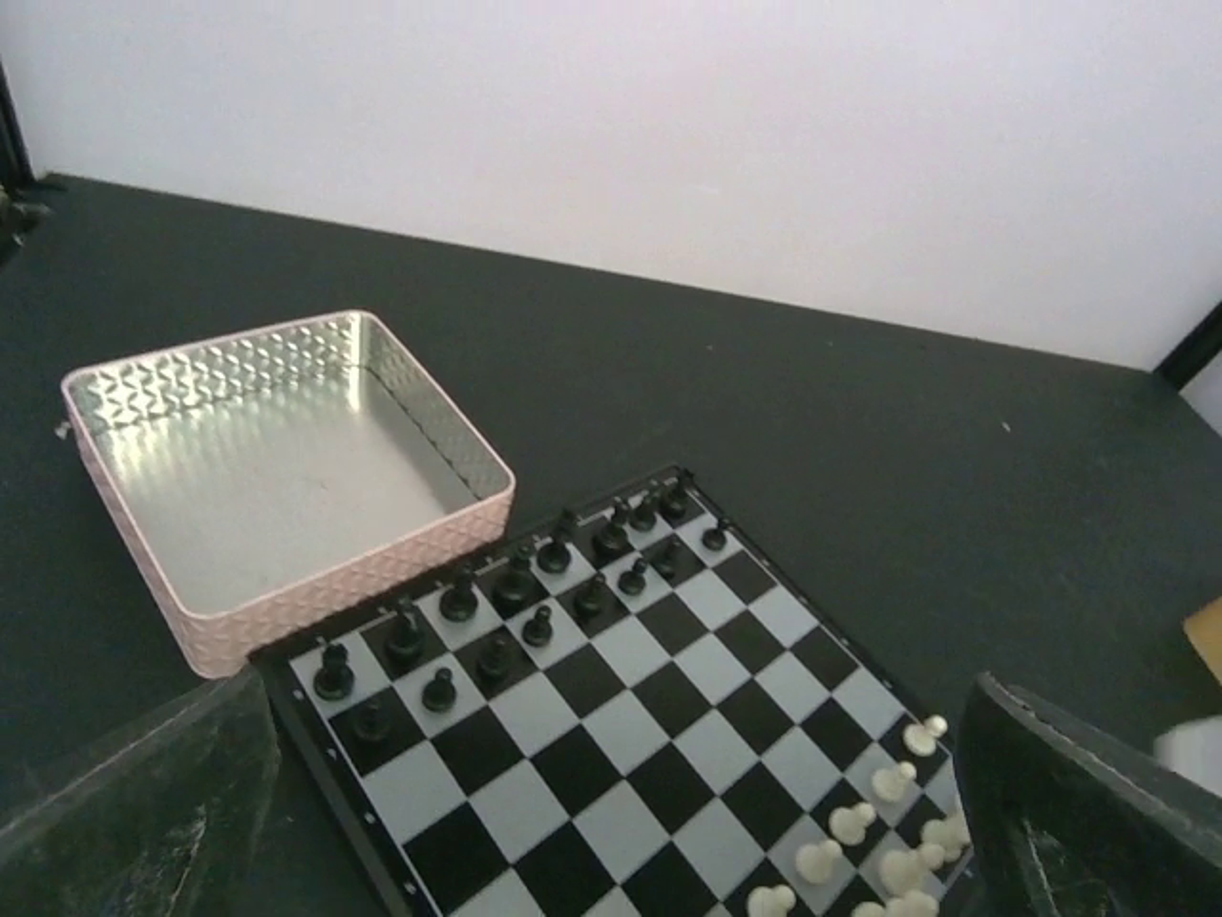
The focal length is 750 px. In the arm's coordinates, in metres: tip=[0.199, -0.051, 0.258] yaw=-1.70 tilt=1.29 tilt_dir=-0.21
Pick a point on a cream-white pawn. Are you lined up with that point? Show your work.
Cream-white pawn: pixel (816, 858)
Spot straight below the gripper: below the picture
Gap right in the picture ≈ 0.156 m
Gap up in the picture ≈ 0.078 m
Picture right, in the arm's axes = (cos(yaw), sin(yaw)) = (cos(-1.70), sin(-1.70)) = (-0.129, -0.992)
Picture up, in the arm's axes = (-sin(yaw), cos(yaw)) = (0.992, -0.129)
Move = gap right × picture right + gap up × picture up = 0.156 × (-0.129, -0.992) + 0.078 × (0.992, -0.129) = (0.057, -0.165) m
Goal = tip + move = (0.199, -0.051) + (0.057, -0.165) = (0.256, -0.216) m
Length of the move = √(0.057² + (-0.165)²) = 0.175 m
Lined up (within 0.02 m)? 0.175 ≥ 0.02, so no
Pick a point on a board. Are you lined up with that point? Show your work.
Board: pixel (652, 763)
Spot straight below the gripper: below the picture
Gap right in the picture ≈ 0.083 m
Gap up in the picture ≈ 0.114 m
Picture right, in the arm's axes = (cos(yaw), sin(yaw)) = (cos(-1.70), sin(-1.70)) = (-0.129, -0.992)
Picture up, in the arm's axes = (-sin(yaw), cos(yaw)) = (0.992, -0.129)
Move = gap right × picture right + gap up × picture up = 0.083 × (-0.129, -0.992) + 0.114 × (0.992, -0.129) = (0.102, -0.097) m
Goal = tip + move = (0.199, -0.051) + (0.102, -0.097) = (0.301, -0.148) m
Length of the move = √(0.102² + (-0.097)²) = 0.141 m
Lined up (within 0.02 m)? 0.141 ≥ 0.02, so no
